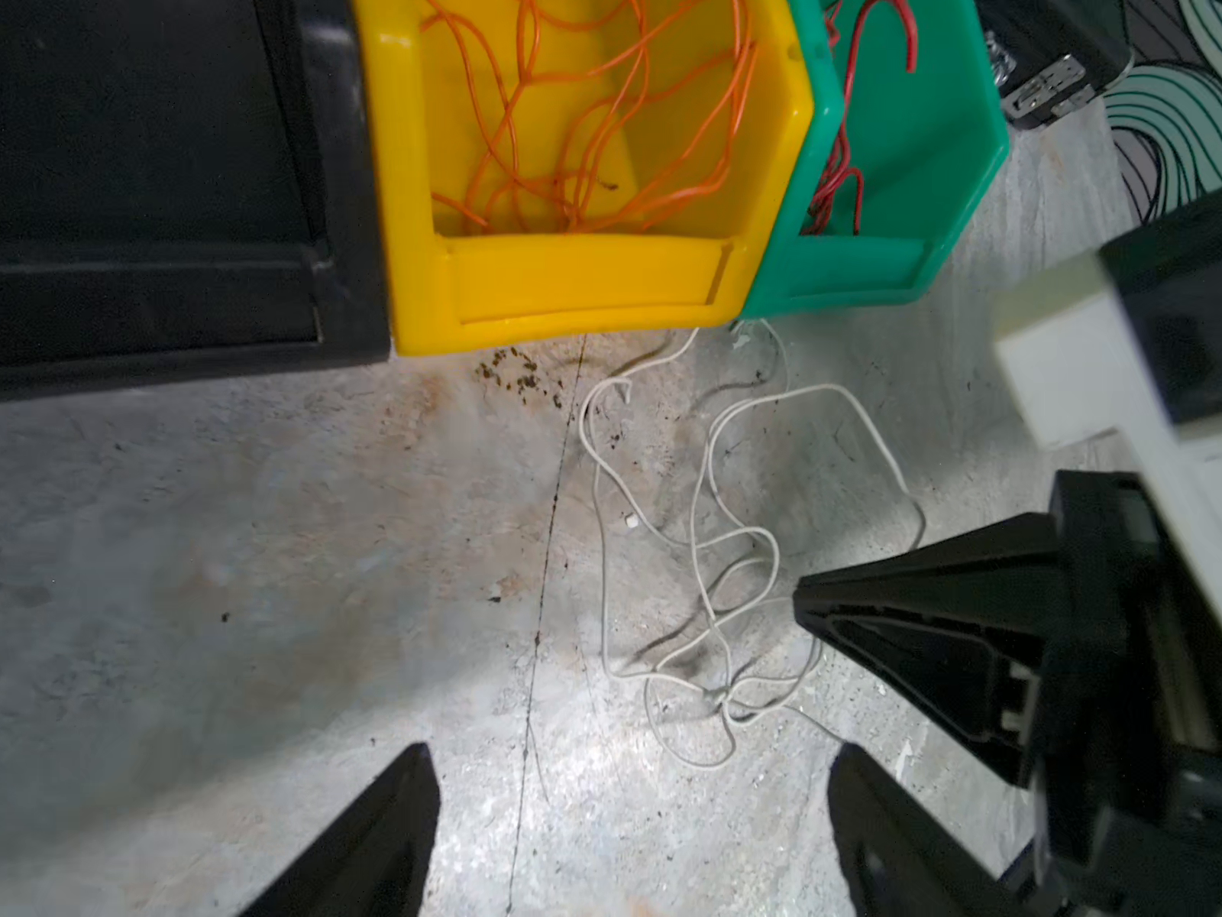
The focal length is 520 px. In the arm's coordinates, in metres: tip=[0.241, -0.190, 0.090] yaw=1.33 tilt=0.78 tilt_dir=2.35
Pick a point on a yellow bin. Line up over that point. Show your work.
Yellow bin: at (584, 286)
Where the gripper would land: (508, 684)
Error right in the picture: about 0.007 m
Error up in the picture: about 0.110 m
Picture right, in the arm's axes = (cos(yaw), sin(yaw)) = (cos(1.33), sin(1.33)) = (0.238, 0.971)
Picture up, in the arm's axes = (-sin(yaw), cos(yaw)) = (-0.971, 0.238)
Move = error right * picture right + error up * picture up = 0.007 * (0.238, 0.971) + 0.110 * (-0.971, 0.238) = (-0.105, 0.033) m
Goal = tip + move = (0.241, -0.190) + (-0.105, 0.033) = (0.136, -0.157) m
Length of the move = sqrt((-0.105)^2 + 0.033^2) = 0.110 m
Lined up before moving (within 0.02 m)? 0.110 >= 0.02, so no
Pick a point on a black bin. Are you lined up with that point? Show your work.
Black bin: at (107, 318)
Where the gripper would land: (508, 684)
Error right in the picture: about -0.093 m
Error up in the picture: about 0.079 m
Picture right, in the arm's axes = (cos(yaw), sin(yaw)) = (cos(1.33), sin(1.33)) = (0.238, 0.971)
Picture up, in the arm's axes = (-sin(yaw), cos(yaw)) = (-0.971, 0.238)
Move = error right * picture right + error up * picture up = -0.093 * (0.238, 0.971) + 0.079 * (-0.971, 0.238) = (-0.099, -0.072) m
Goal = tip + move = (0.241, -0.190) + (-0.099, -0.072) = (0.142, -0.262) m
Length of the move = sqrt((-0.099)^2 + (-0.072)^2) = 0.122 m
Lined up (within 0.02 m)? 0.122 >= 0.02, so no
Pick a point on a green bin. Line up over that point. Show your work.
Green bin: at (845, 275)
Where the gripper would land: (508, 684)
Error right in the picture: about 0.123 m
Error up in the picture: about 0.145 m
Picture right, in the arm's axes = (cos(yaw), sin(yaw)) = (cos(1.33), sin(1.33)) = (0.238, 0.971)
Picture up, in the arm's axes = (-sin(yaw), cos(yaw)) = (-0.971, 0.238)
Move = error right * picture right + error up * picture up = 0.123 * (0.238, 0.971) + 0.145 * (-0.971, 0.238) = (-0.112, 0.154) m
Goal = tip + move = (0.241, -0.190) + (-0.112, 0.154) = (0.129, -0.036) m
Length of the move = sqrt((-0.112)^2 + 0.154^2) = 0.190 m
Lined up before moving (within 0.02 m)? 0.190 >= 0.02, so no
